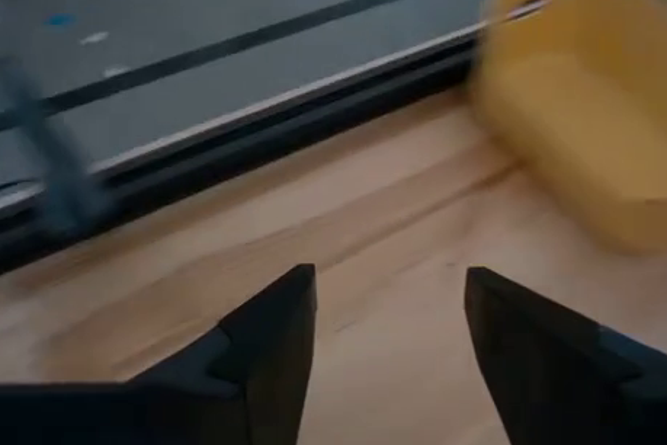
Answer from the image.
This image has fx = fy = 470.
From the hand's current position, the yellow plastic tray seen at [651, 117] is to the right.
Ignoring sideways offset, the yellow plastic tray is ahead of the fingertips along the gripper's axis by 7 inches.
